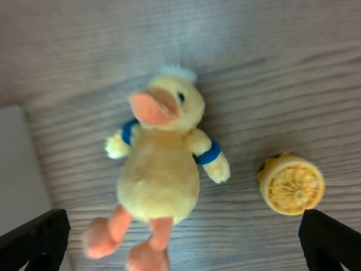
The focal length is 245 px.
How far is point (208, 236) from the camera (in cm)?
24.7
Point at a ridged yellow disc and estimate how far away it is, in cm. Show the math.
Position in the image: (290, 185)
Opposite edges: (262, 197), (318, 169)
Span in pixels = sqrt((318 - 262)^2 + (197 - 169)^2) = 63 px
True span ≈ 5.1 cm
Depth = focal length * true span / span in pixels = 245 * 5.1 / 63 = 19.8 cm
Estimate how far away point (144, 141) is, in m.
0.172
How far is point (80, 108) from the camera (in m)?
0.219
